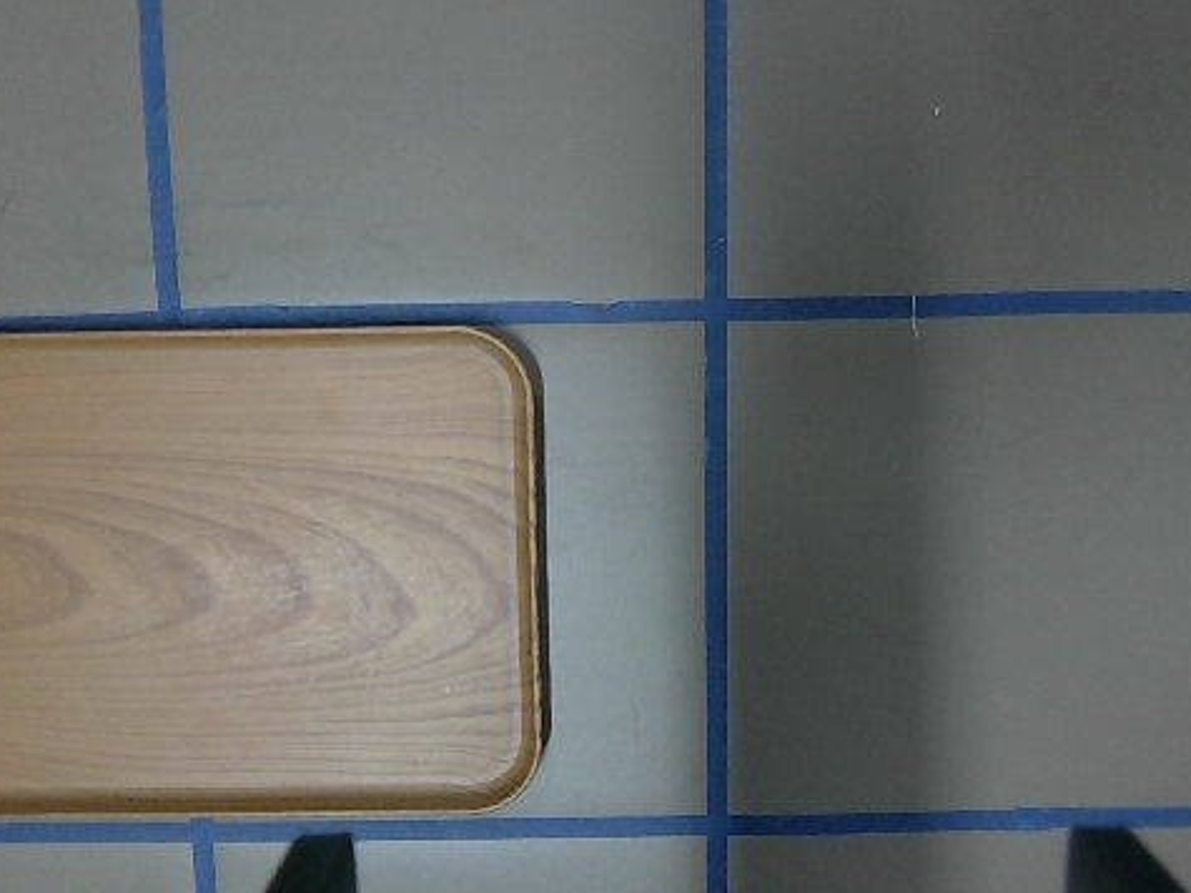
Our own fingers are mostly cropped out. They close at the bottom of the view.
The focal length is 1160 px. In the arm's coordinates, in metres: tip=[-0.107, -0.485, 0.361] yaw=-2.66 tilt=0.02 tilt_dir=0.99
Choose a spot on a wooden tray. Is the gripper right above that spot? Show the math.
Wooden tray: pixel (181, 573)
Where the gripper would land: (653, 476)
Gap right in the image ≈ -0.215 m
Gap up in the image ≈ -0.042 m
Image right, in the arm's axes = (cos(yaw), sin(yaw)) = (cos(-2.66), sin(-2.66)) = (-0.886, -0.463)
Image up, in the arm's axes = (-sin(yaw), cos(yaw)) = (0.463, -0.886)
Move = gap right × image right + gap up × image up = -0.215 × (-0.886, -0.463) + (-0.042) × (0.463, -0.886) = (0.171, 0.137) m
New position = tip + move = (-0.107, -0.485) + (0.171, 0.137) = (0.064, -0.348) m
Distance to move = √(0.171² + 0.137²) = 0.219 m
Lined up (within 0.02 m)? 0.219 ≥ 0.02, so no
